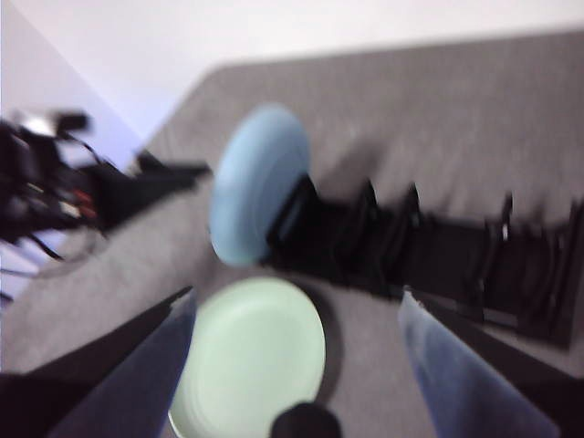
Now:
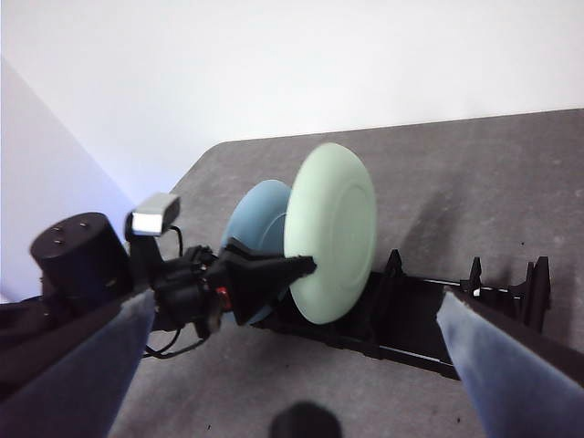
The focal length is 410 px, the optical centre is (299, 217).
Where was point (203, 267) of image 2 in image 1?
moved
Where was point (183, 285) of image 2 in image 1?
moved
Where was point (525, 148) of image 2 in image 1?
[569, 69]
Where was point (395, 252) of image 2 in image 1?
[412, 186]
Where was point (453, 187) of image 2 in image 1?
[482, 114]
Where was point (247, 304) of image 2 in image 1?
moved
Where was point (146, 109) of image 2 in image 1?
[138, 24]
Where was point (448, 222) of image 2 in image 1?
[474, 153]
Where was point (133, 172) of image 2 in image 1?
[129, 98]
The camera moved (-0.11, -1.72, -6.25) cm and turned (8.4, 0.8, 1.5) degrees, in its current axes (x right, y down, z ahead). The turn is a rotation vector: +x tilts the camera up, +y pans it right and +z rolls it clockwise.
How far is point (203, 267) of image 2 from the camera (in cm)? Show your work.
Match in image 1: it moved, so can't triangulate
Depth by eye ~ 38.8 cm
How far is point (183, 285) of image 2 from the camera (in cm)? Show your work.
Match in image 1: it moved, so can't triangulate
Depth by eye ~ 37.1 cm
